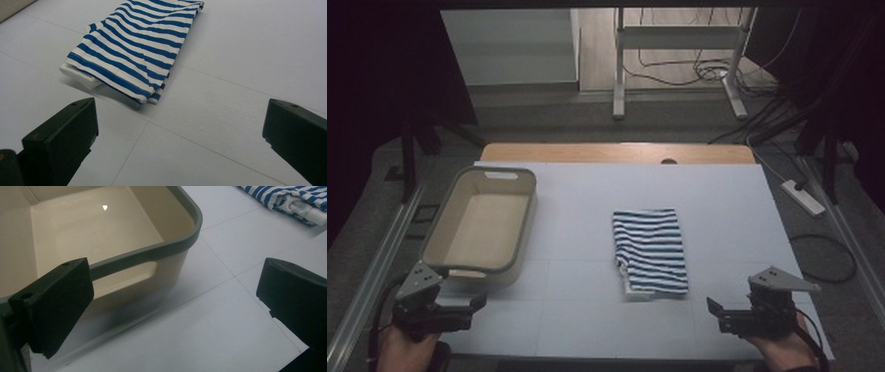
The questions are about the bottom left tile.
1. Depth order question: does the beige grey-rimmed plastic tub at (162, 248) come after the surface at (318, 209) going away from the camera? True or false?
False
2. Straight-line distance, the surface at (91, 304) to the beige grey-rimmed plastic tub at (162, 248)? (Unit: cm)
8.6 cm
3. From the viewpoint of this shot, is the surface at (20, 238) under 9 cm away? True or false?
False
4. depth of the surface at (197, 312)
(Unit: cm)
19.7 cm
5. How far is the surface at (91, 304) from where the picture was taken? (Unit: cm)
15.8 cm
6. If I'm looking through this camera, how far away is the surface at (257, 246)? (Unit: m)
0.255 m
